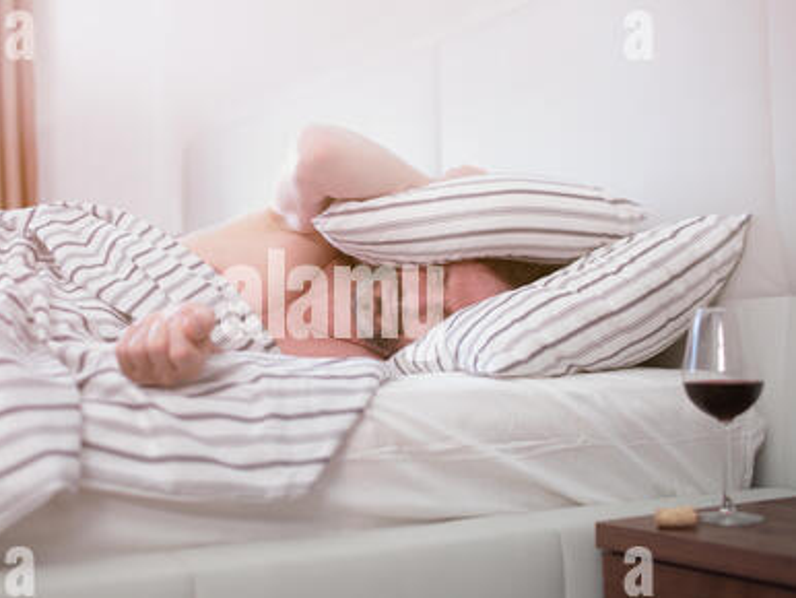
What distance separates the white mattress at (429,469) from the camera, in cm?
Approximately 162.4 centimetres
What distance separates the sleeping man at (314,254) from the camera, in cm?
Approximately 210.0 centimetres
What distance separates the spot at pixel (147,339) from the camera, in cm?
Approximately 150.9 centimetres
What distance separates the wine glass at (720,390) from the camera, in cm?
Approximately 154.1 centimetres
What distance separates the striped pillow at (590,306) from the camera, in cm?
Approximately 181.8 centimetres
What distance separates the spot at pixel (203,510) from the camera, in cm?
Approximately 151.6 centimetres
